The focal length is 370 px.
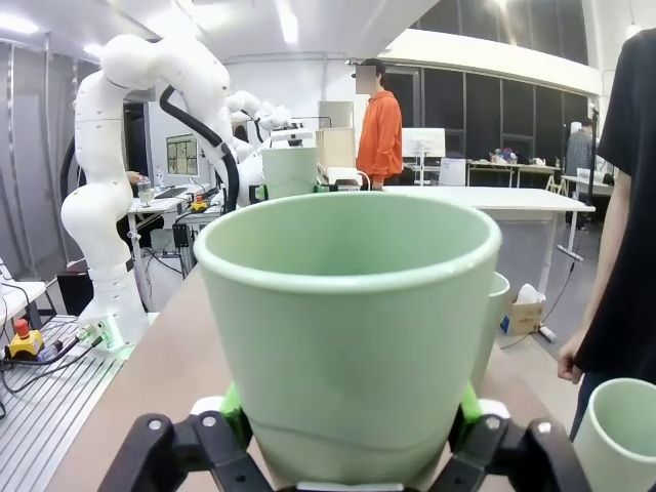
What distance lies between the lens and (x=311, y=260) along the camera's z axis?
129 mm

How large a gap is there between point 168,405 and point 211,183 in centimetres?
295.8

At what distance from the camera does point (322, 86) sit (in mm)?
5344

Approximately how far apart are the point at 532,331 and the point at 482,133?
437.8cm

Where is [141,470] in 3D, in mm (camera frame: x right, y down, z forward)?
(-45, 50, 70)

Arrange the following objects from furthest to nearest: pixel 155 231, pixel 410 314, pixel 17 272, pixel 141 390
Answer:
pixel 17 272
pixel 155 231
pixel 141 390
pixel 410 314

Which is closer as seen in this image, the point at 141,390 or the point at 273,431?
the point at 273,431

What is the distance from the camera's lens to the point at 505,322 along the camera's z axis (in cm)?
223.0

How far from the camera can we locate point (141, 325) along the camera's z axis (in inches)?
32.92

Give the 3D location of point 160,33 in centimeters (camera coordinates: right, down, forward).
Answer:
(-206.9, -279.8, 361.6)

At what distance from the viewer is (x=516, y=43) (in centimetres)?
467.5

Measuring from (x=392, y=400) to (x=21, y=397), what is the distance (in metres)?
0.90

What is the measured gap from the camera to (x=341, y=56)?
5.17 m

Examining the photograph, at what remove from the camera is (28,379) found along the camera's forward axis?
0.63m

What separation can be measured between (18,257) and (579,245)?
664.8 cm

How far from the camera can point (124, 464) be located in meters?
0.07

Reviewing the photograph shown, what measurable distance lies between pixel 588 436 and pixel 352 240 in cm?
20.5

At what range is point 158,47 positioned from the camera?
2.018 feet

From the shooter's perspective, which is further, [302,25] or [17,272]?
[302,25]

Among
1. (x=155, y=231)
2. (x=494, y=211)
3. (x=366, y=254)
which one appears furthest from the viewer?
(x=155, y=231)

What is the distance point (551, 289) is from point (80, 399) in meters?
3.37

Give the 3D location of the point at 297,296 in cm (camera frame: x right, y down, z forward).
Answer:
(-0.5, 0.6, 6.3)

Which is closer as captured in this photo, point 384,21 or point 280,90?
point 384,21
